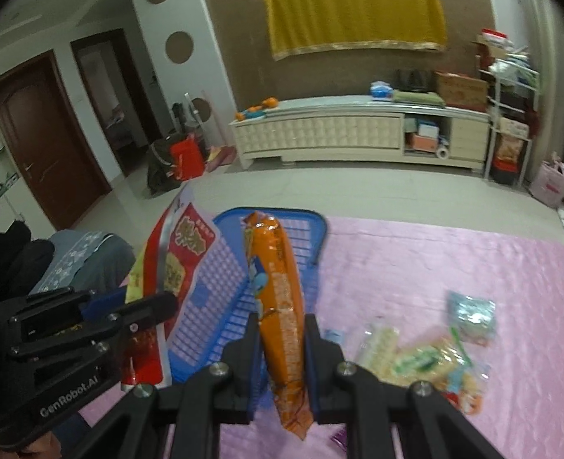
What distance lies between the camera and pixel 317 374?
0.073 m

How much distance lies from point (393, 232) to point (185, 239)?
0.398 m

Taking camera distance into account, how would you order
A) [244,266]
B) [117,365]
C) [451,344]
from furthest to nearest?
[244,266] > [451,344] > [117,365]

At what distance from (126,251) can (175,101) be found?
5.546 feet

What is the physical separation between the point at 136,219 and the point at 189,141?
722 mm

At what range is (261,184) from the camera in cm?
161.6

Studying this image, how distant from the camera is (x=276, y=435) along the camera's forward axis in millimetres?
228

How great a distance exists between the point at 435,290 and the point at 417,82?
1614 millimetres

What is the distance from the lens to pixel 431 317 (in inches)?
12.09

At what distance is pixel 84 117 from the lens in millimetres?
1943

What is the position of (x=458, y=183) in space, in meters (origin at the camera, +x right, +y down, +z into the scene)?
(1.061, -0.306, 1.239)

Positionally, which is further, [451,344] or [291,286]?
[451,344]

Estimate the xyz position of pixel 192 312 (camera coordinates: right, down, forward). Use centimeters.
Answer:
(-13.1, 11.9, 33.7)

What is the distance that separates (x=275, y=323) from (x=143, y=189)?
2445mm

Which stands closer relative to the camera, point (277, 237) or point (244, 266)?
point (277, 237)

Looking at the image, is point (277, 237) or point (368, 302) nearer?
point (277, 237)

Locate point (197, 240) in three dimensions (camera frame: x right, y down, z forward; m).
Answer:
(-0.065, 0.007, 0.185)

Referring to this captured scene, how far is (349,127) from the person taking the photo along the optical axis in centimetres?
142.5

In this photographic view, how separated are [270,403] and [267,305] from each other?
0.787 ft

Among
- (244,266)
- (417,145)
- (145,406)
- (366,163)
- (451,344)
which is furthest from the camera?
(366,163)

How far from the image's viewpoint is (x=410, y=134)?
1.361 m

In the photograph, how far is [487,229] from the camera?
942 mm

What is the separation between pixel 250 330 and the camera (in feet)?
0.326
